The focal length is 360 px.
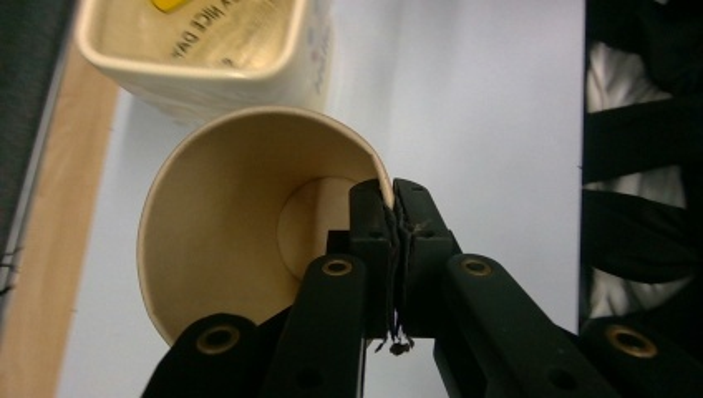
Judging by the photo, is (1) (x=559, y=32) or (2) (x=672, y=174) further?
(1) (x=559, y=32)

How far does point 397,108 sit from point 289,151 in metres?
0.256

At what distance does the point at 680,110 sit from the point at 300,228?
1.202 ft

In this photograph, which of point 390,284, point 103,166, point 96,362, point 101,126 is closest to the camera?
point 390,284

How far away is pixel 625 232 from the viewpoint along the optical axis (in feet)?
1.090

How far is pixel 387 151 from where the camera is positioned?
37.1 centimetres

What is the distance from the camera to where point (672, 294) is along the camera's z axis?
336mm

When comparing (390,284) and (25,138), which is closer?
(390,284)

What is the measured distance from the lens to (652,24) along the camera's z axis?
36.2 centimetres

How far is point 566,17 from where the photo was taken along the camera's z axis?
1.227 ft

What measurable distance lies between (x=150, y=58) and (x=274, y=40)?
0.122 m

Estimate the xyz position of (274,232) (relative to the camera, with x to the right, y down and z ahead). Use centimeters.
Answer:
(-3.8, 1.8, 18.4)

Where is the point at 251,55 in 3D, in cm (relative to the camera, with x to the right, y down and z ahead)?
(-10.3, -15.0, 37.4)

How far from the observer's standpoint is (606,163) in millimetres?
351

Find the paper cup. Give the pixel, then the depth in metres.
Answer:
(249, 224), 0.166 metres

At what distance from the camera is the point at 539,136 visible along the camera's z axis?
358 millimetres

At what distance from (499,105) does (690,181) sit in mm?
175

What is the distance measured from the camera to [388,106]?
1.235 feet
